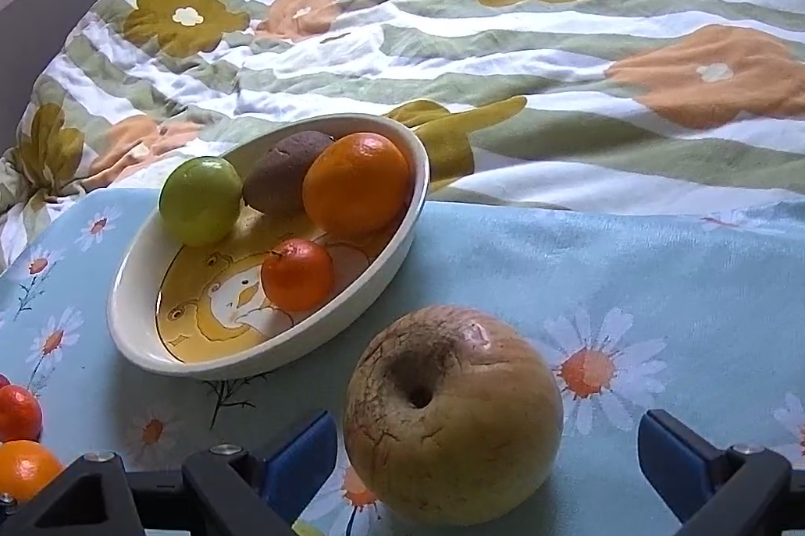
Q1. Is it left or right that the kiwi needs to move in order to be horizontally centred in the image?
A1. right

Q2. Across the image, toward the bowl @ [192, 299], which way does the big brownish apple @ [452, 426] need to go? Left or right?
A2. left

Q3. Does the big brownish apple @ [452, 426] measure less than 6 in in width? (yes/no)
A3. yes

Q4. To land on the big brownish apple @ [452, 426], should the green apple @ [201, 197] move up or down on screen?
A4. down

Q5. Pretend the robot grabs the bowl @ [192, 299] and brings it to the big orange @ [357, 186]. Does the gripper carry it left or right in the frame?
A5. right

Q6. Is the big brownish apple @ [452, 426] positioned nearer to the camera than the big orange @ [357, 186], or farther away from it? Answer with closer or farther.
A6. closer

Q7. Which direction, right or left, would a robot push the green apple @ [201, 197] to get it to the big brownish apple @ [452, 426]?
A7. right

